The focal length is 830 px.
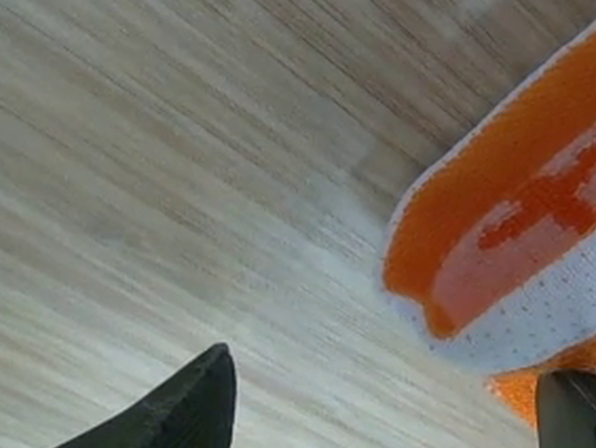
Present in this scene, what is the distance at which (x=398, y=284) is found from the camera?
0.15 m

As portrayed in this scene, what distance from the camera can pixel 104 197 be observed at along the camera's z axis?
14.8 cm

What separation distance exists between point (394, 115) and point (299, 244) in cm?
3.0

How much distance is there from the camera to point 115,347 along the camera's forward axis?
0.543 ft

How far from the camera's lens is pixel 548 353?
0.14 metres

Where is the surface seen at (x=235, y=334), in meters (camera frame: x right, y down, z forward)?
(-0.012, 0.022, 0.165)

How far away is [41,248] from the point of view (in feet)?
0.50

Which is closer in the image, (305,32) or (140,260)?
(305,32)

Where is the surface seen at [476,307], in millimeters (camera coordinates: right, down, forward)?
(31, 15, 143)

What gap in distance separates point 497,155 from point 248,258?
49 mm

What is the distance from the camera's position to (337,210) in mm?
151

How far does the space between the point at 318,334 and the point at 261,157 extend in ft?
0.13

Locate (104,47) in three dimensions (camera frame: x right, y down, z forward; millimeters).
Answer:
(-29, -27, 134)

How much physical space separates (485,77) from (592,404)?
0.06 m

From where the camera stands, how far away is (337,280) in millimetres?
159

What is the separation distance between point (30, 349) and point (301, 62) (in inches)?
3.04

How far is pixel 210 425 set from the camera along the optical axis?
5.10 inches

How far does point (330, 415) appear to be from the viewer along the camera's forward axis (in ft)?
0.58

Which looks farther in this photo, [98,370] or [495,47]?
[98,370]

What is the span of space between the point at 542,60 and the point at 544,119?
0.01 meters

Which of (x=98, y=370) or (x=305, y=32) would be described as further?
(x=98, y=370)
